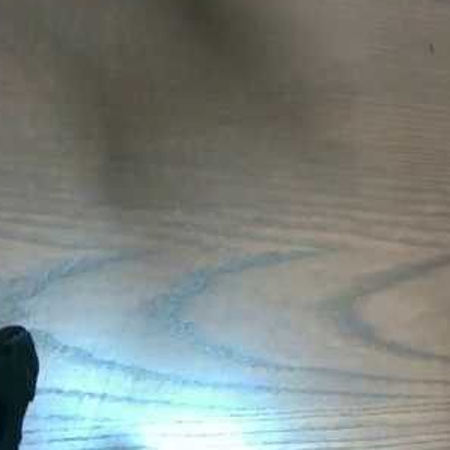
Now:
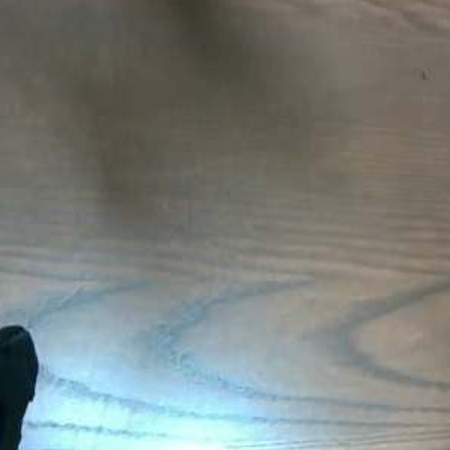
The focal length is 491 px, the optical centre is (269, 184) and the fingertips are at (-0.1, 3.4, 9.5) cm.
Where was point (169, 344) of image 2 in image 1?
[173, 312]
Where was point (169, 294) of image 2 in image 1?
[173, 263]
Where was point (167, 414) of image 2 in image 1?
[171, 382]
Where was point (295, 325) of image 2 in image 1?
[300, 297]
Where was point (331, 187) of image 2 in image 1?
[336, 158]
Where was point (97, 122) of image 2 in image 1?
[100, 90]
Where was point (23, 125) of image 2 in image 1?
[26, 92]
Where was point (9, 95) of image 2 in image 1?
[12, 61]
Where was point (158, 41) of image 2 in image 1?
[162, 8]
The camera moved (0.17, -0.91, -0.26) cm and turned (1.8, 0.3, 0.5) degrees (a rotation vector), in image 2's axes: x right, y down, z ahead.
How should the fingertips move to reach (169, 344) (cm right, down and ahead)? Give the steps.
In image 1: (173, 312)
Lens distortion: small
With the camera's turn undone = (173, 312) rotated by (-1.8, -0.3, -0.5) degrees = (171, 330)
Shift in y = 330 - 344 = -14 px
Pixels from centre = 330 - 184 = 146 px
Depth = (focal length * move down - pixels from centre * move ahead) / shift = (491 * (-0.91) - 146 * (-0.26)) / (-14) = (-446.81 - (-37.96)) / (-14) = -408.85 / (-14) = 29.2 cm
Right of the camera = (x - centre x) * depth / focal length = (169 - 269) * 29.2 / 491 = -5.9 cm
Down from the camera = (y - centre y) * depth / focal length = (344 - 184) * 29.2 / 491 = 9.5 cm
From the fingertips = (right, down, depth) - fingertips = (-5.9, 9.5, 29.2) - (-0.1, 3.4, 9.5) = (-5.8, 6.1, 19.7) cm
Between the fingers? no
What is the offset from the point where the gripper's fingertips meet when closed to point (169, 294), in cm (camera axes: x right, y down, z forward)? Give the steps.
In image 1: (173, 263)
Lens distortion: small
With the camera's turn undone = (173, 263) rotated by (-1.8, -0.3, -0.5) degrees = (171, 280)
Shift in y = 280 - 294 = -14 px
Pixels from centre = 280 - 184 = 96 px
Depth = (focal length * move down - pixels from centre * move ahead) / shift = (491 * (-0.91) - 96 * (-0.26)) / (-14) = (-446.81 - (-24.96)) / (-14) = -421.85 / (-14) = 30.1 cm
Right of the camera = (x - centre x) * depth / focal length = (169 - 269) * 30.1 / 491 = -6.1 cm
Down from the camera = (y - centre y) * depth / focal length = (294 - 184) * 30.1 / 491 = 6.7 cm
From the fingertips = (right, down, depth) - fingertips = (-6.1, 6.7, 30.1) - (-0.1, 3.4, 9.5) = (-6.0, 3.3, 20.6) cm
Between the fingers? no
